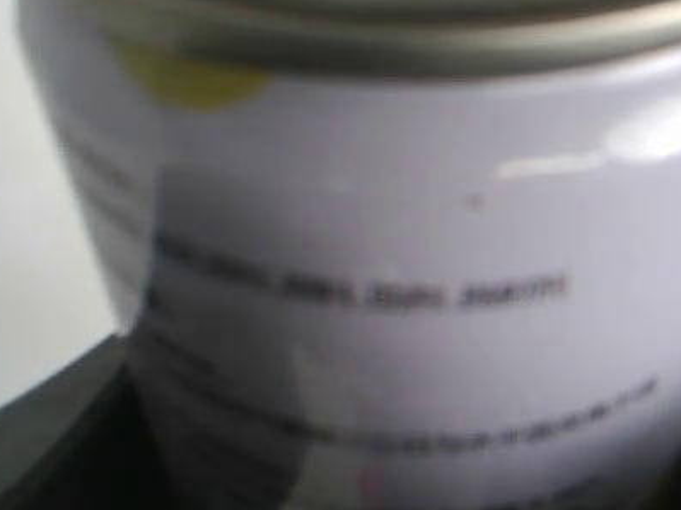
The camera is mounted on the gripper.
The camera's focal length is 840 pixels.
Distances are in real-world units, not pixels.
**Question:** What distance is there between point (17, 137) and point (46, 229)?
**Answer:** 2.4 cm.

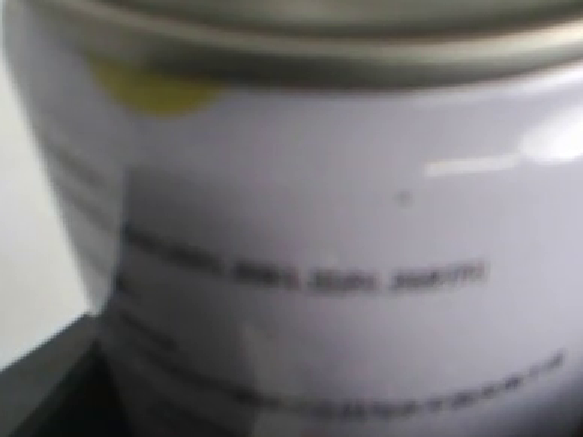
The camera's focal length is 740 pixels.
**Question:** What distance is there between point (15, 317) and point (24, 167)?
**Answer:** 4.2 cm.

